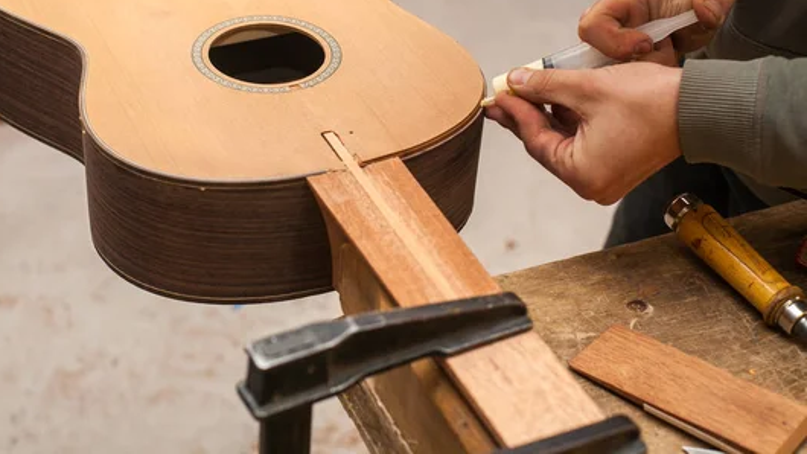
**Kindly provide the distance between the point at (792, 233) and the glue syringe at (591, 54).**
Around 17.4 centimeters.

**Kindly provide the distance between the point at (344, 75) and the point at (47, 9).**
Around 20.7 centimeters.

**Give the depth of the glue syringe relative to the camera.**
Around 103.9 centimeters.

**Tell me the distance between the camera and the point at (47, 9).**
Around 105.4 centimeters.

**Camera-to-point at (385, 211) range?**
Around 90.6 centimeters.

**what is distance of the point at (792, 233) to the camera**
Around 103.0 centimeters.

